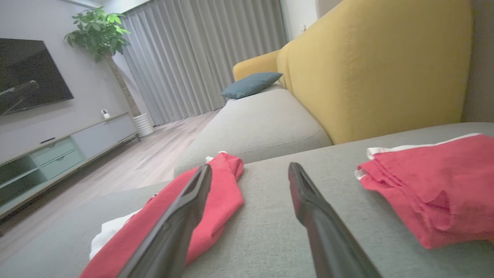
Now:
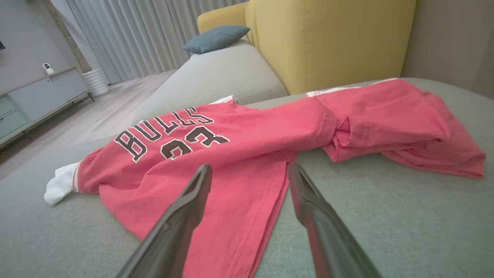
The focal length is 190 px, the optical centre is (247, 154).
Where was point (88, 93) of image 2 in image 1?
[136, 134]
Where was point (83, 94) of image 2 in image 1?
[131, 134]
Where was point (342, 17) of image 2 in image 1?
[390, 64]
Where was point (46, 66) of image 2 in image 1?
[104, 112]
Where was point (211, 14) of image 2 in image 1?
[245, 63]
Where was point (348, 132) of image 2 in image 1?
[445, 210]
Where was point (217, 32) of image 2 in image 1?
[251, 79]
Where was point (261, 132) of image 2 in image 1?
hidden
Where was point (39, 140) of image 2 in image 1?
[90, 176]
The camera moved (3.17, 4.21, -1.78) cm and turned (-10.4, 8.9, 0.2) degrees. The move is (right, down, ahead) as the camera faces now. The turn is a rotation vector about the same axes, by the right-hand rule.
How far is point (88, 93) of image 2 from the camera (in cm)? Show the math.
Same point in image 1: (136, 134)
Lens distortion: small
Without the rotation = (136, 134) rotated by (10.4, -8.9, -0.2) degrees = (86, 94)
Disparity in x = 86 - 88 = -2 px, too small to triangulate
Depth ≈ 263.1 cm
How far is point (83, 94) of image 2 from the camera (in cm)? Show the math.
Same point in image 1: (131, 134)
Lens distortion: too large to triangulate
Depth ≈ 249.7 cm
